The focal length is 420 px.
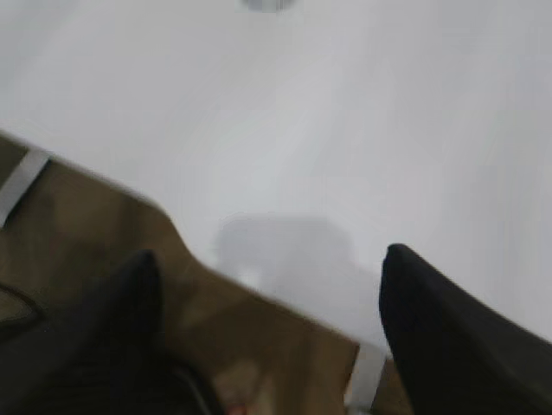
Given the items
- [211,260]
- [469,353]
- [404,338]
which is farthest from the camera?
[211,260]

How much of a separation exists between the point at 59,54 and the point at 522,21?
14.26 inches

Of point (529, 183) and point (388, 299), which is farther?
point (529, 183)

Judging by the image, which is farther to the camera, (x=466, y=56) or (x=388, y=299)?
(x=466, y=56)

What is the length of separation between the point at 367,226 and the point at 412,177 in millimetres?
49

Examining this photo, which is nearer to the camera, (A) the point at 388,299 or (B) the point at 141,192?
(A) the point at 388,299

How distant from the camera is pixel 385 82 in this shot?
0.316m

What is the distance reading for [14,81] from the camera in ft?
1.015

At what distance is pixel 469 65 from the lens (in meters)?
0.322

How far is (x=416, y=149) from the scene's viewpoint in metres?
0.300

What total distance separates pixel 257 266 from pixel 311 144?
0.309 feet

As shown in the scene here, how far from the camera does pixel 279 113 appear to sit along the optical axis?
0.306 meters

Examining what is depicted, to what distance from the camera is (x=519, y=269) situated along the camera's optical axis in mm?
274

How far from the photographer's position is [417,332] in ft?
0.319

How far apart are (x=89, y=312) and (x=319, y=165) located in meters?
0.224

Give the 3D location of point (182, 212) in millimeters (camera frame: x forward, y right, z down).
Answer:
(281, -61, 3)

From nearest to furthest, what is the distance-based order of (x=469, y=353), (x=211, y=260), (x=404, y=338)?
(x=469, y=353)
(x=404, y=338)
(x=211, y=260)

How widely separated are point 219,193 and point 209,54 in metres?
0.114

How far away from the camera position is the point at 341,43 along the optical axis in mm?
327

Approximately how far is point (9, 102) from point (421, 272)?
31.6 centimetres

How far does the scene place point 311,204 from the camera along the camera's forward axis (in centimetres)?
28.5

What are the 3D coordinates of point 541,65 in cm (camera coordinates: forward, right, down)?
(32.4, 20.4, -10.9)

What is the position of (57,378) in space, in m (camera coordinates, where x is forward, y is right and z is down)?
(0.067, -0.034, 0.026)
